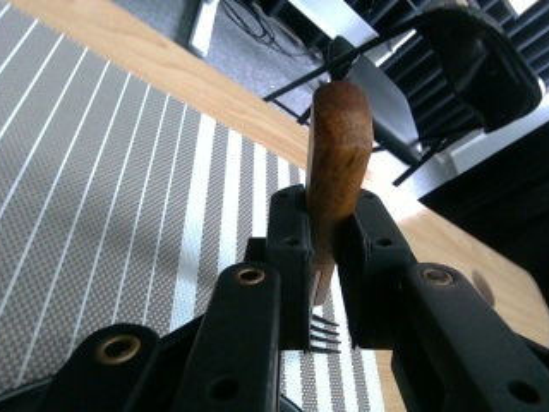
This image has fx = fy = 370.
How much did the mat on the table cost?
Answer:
Can't tell from the photo.
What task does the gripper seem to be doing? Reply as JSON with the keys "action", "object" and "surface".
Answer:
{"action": "picking up or placing", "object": "fork with a wooden handle", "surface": "striped mat on a table"}
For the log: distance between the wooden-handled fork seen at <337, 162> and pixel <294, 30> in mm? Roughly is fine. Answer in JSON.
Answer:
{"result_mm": 2167}
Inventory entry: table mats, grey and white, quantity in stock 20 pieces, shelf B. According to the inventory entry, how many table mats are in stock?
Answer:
20 pieces
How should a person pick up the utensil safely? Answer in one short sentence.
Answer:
Hold it by the wooden handle and keep the pointed tines facing away from people.
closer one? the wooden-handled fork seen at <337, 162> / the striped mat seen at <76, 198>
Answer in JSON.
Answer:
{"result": "wooden-handled fork"}
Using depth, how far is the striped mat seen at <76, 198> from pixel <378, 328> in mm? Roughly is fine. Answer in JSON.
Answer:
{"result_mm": 148}
